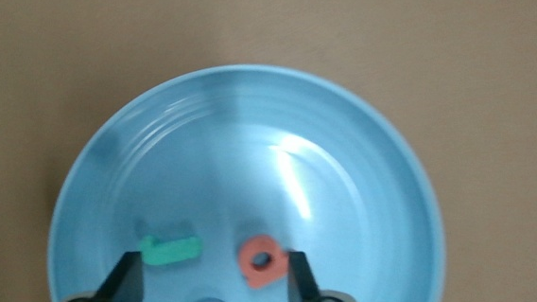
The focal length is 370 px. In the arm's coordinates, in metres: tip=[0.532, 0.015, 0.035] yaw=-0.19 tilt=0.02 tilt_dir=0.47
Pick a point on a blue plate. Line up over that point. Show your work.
Blue plate: at (227, 155)
Going straight down, the gripper lands at: (217, 236)
Gap right in the image ≈ 0.006 m
Gap up in the image ≈ 0.045 m
Image right, in the arm's axes = (cos(yaw), sin(yaw)) = (cos(-0.19), sin(-0.19)) = (0.982, -0.189)
Image up, in the arm's axes = (-sin(yaw), cos(yaw)) = (0.189, 0.982)
Move = gap right * image right + gap up * image up = 0.006 * (0.982, -0.189) + 0.045 * (0.189, 0.982) = (0.014, 0.043) m
Goal = tip + move = (0.532, 0.015) + (0.014, 0.043) = (0.546, 0.058) m
Length of the move = sqrt(0.014^2 + 0.043^2) = 0.045 m
Lined up before the move (within 0.02 m)? 0.045 >= 0.02, so no
